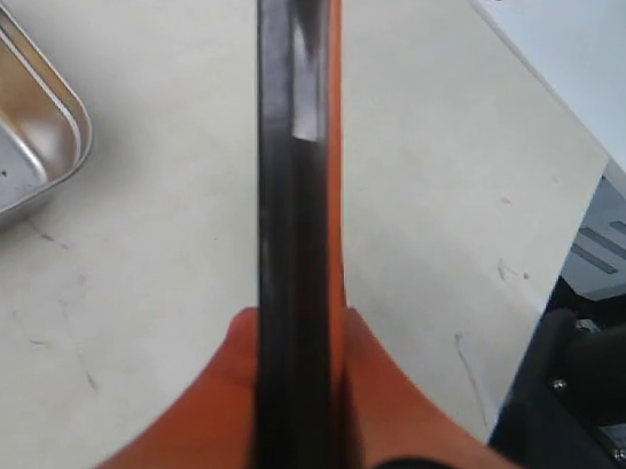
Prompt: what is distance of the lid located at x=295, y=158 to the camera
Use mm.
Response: 79 mm.

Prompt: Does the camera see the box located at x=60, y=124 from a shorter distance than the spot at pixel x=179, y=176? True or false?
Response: True.

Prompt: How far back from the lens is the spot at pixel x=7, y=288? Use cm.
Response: 29.2 cm.

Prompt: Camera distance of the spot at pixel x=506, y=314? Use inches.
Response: 19.5 in.

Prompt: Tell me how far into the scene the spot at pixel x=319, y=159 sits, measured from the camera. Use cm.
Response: 8.0 cm.

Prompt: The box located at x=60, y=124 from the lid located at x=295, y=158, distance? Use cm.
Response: 26.5 cm.

